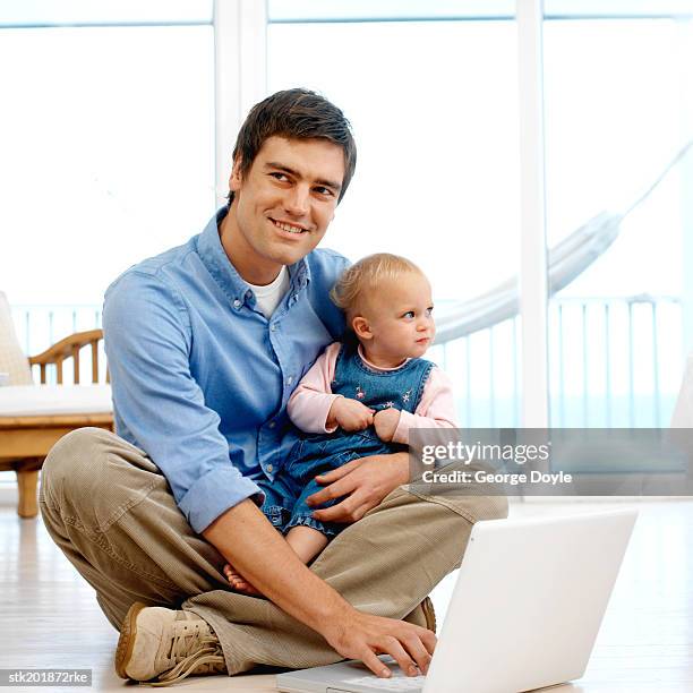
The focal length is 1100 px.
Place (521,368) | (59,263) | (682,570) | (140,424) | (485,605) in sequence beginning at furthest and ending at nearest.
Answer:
(59,263)
(521,368)
(682,570)
(140,424)
(485,605)

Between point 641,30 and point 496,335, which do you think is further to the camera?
point 496,335

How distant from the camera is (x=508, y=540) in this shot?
3.73 feet

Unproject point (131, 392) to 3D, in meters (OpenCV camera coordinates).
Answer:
(-0.27, 0.06, 1.40)

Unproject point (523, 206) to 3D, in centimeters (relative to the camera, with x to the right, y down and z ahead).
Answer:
(62, -49, 386)

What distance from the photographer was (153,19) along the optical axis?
14.0 feet

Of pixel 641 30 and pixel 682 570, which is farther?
pixel 641 30

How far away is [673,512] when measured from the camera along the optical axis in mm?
3383

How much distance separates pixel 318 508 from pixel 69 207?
12.0 feet

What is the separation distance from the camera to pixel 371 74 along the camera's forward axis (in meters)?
4.24

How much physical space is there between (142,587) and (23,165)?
381 centimetres

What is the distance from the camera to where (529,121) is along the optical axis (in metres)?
3.87

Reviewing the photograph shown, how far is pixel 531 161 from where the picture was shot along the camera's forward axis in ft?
12.7

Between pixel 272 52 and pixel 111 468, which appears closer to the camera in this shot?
pixel 111 468

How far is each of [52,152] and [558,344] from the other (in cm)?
233

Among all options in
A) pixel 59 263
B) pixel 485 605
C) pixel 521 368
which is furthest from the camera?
pixel 59 263

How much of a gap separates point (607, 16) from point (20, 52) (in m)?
2.37

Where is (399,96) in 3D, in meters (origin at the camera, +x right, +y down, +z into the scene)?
(0.20, -0.97, 4.28)

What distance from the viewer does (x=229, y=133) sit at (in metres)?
3.93

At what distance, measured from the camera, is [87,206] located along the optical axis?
4.78 metres

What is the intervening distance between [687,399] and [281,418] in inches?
70.7

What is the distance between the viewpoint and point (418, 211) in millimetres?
4324

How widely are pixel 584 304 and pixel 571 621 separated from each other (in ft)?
9.96
